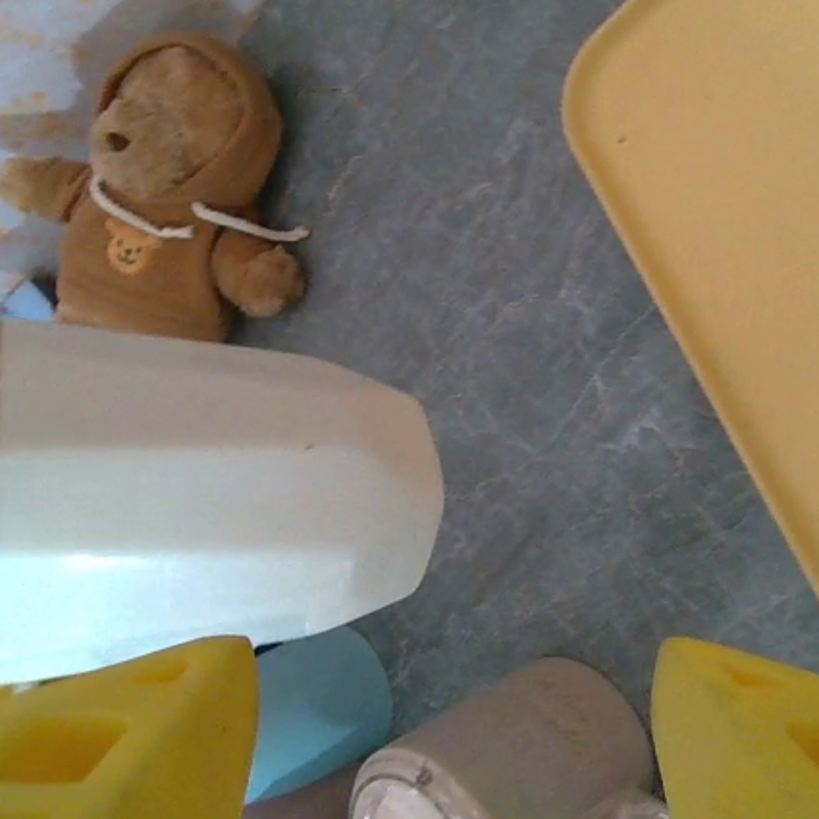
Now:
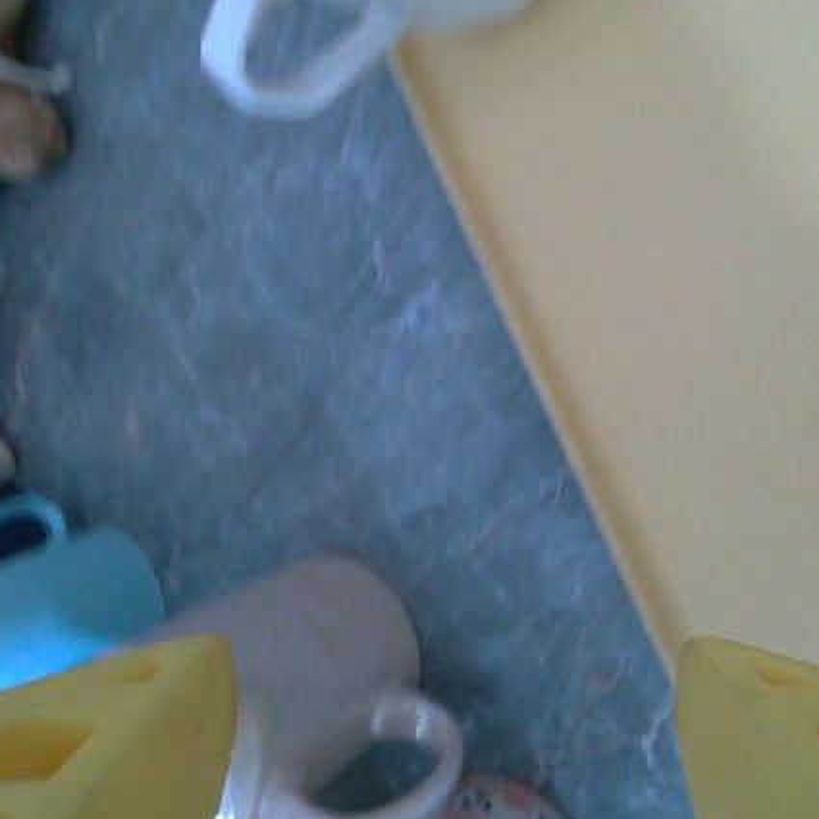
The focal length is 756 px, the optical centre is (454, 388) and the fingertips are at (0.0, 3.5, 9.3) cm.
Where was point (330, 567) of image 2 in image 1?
[561, 669]
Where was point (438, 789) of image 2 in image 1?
out of view
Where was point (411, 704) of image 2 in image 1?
[653, 810]
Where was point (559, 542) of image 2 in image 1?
[795, 654]
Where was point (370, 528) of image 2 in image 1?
[598, 632]
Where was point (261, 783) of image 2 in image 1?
out of view
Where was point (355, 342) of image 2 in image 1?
[578, 459]
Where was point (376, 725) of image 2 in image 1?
out of view
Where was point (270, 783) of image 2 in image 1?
out of view
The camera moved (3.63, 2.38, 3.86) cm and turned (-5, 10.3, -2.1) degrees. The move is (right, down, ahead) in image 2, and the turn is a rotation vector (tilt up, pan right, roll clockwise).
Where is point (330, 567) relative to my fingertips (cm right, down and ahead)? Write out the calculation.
Match in image 1: (561, 669)
Lens distortion: small
Corrected for the turn = (561, 669) rotated by (5, -10.3, 2.1) degrees = (414, 595)
Shift in x = 414 − 330 = 84 px
Pixels from centre = 414 − 454 = -40 px
Depth = (focal length × move right − pixels from centre × move ahead) ÷ shift = (756 × 3.63 − (-40) × 3.86) ÷ 84 = (2744.28 − (-154.4)) ÷ 84 = 2898.68 ÷ 84 = 34.5 cm
Right of the camera = (x − centre x) × depth ÷ focal length = (330 − 454) × 34.5 ÷ 756 = -5.7 cm
Down from the camera = (y − centre y) × depth ÷ focal length = (567 − 388) × 34.5 ÷ 756 = 8.2 cm
Offset = (right, down, depth) − fingertips = (-5.7, 8.2, 34.5) − (0.0, 3.5, 9.3) = (-5.7, 4.7, 25.2) cm
Between the fingers? no
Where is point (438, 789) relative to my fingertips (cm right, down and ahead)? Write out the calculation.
Match in image 1: out of view, so can't triangulate
Depth ≈ 26.7 cm
Right of the camera = (x − centre x) × depth ÷ focal length = (438 − 454) × 26.7 ÷ 756 = -0.6 cm
Down from the camera = (y − centre y) × depth ÷ focal length = (789 − 388) × 26.7 ÷ 756 = 14.2 cm
Offset = (right, down, depth) − fingertips = (-0.6, 14.2, 26.7) − (0.0, 3.5, 9.3) = (-0.6, 10.7, 17.4) cm
Between the fingers? no
